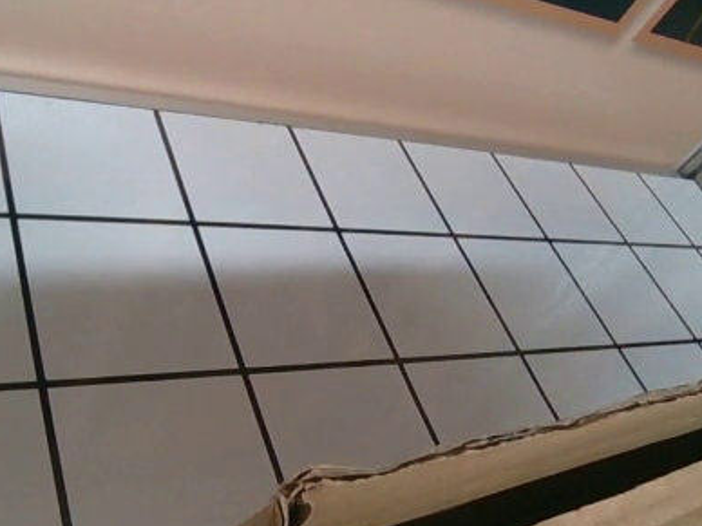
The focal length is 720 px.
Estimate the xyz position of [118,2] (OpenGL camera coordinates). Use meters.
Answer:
(-0.141, 0.158, -0.436)

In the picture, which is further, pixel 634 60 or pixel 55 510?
pixel 634 60

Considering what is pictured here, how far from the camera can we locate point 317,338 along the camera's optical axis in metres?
0.39

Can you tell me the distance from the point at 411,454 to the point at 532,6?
0.38m

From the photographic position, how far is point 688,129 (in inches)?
31.67

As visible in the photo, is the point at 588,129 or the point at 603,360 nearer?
the point at 603,360

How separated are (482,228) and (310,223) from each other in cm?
15.2

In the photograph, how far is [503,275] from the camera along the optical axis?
52.2cm

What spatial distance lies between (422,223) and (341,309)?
0.412ft

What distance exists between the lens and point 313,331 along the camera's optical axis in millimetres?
396

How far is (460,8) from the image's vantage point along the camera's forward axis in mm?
552

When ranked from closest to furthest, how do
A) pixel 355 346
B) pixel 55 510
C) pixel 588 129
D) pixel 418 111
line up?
pixel 55 510 → pixel 355 346 → pixel 418 111 → pixel 588 129

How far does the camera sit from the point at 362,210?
0.49 metres

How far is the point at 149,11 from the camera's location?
44.9cm

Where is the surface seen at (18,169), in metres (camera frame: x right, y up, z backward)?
(-0.177, 0.051, -0.371)

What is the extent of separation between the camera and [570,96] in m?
0.68

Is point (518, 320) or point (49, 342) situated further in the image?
point (518, 320)

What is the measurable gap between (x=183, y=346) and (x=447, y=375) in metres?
0.16

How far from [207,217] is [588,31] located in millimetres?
383

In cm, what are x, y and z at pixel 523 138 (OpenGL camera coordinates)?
(15.6, 11.3, -69.3)

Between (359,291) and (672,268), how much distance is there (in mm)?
343

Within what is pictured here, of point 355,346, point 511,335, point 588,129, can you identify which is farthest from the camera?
point 588,129

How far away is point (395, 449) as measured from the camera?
1.209 feet
